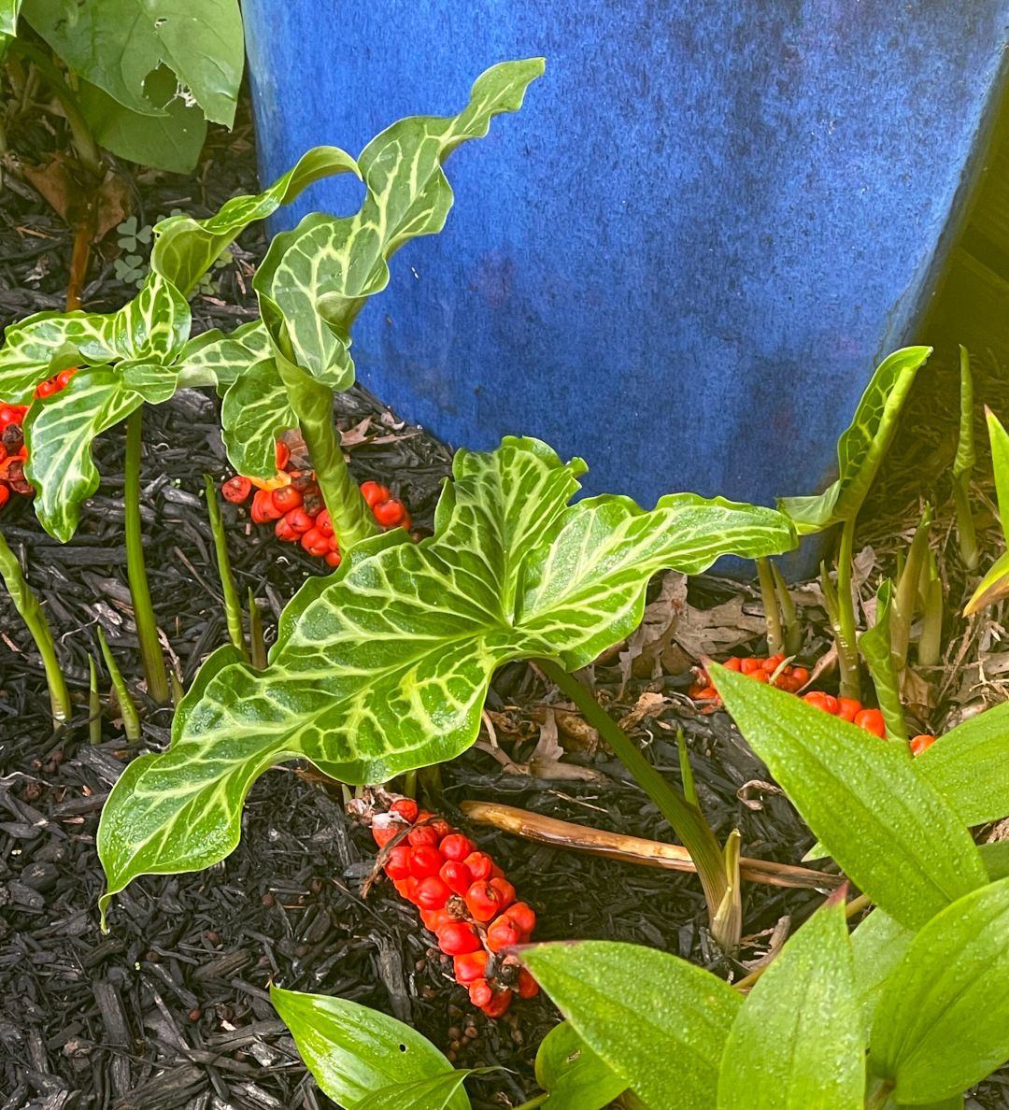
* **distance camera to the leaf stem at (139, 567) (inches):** 26.5
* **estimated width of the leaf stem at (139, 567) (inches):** 0.3
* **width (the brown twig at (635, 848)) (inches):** 0.4
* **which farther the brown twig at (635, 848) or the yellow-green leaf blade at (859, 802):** brown twig
